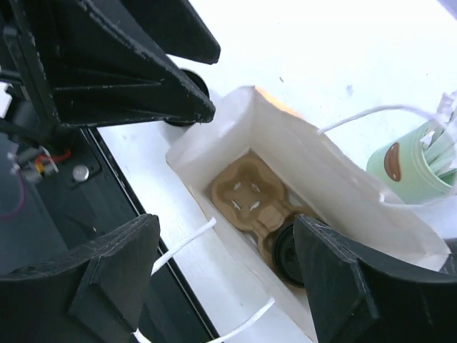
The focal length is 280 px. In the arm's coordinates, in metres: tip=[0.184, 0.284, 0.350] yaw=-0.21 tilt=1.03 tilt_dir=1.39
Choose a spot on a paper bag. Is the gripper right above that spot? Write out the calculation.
Paper bag: at (253, 121)
Spot straight below the gripper: (232, 213)
Error right in the picture: about 0.026 m
Error up in the picture: about 0.101 m
Picture right, in the arm's axes = (cos(yaw), sin(yaw)) = (cos(-0.21), sin(-0.21)) = (0.978, -0.208)
Picture up, in the arm's axes = (-sin(yaw), cos(yaw)) = (0.208, 0.978)
Move = error right * picture right + error up * picture up = 0.026 * (0.978, -0.208) + 0.101 * (0.208, 0.978) = (0.046, 0.093) m
New position = tip + move = (0.184, 0.284) + (0.046, 0.093) = (0.230, 0.377) m
Distance to move = sqrt(0.046^2 + 0.093^2) = 0.104 m
Lined up (within 0.02 m)? 0.104 >= 0.02, so no
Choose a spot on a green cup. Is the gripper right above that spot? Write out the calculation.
Green cup: at (398, 164)
Spot straight below the gripper: (232, 213)
Error right in the picture: about 0.236 m
Error up in the picture: about 0.069 m
Picture right, in the arm's axes = (cos(yaw), sin(yaw)) = (cos(-0.21), sin(-0.21)) = (0.978, -0.208)
Picture up, in the arm's axes = (-sin(yaw), cos(yaw)) = (0.208, 0.978)
Move = error right * picture right + error up * picture up = 0.236 * (0.978, -0.208) + 0.069 * (0.208, 0.978) = (0.245, 0.018) m
New position = tip + move = (0.184, 0.284) + (0.245, 0.018) = (0.429, 0.302) m
Distance to move = sqrt(0.245^2 + 0.018^2) = 0.246 m
Lined up (within 0.02 m)? 0.246 >= 0.02, so no
